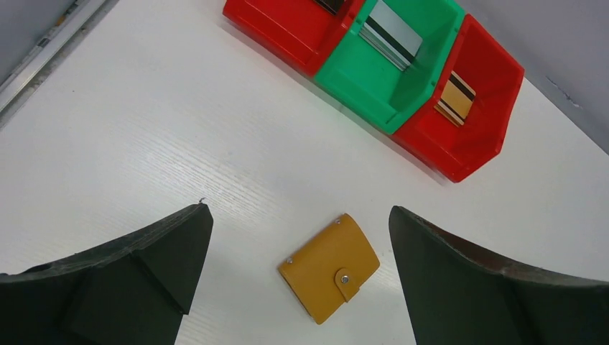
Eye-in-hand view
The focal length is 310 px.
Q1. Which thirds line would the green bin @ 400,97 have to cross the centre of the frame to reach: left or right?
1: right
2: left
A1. 2: left

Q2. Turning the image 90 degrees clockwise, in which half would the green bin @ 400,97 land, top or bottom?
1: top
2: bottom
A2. 2: bottom

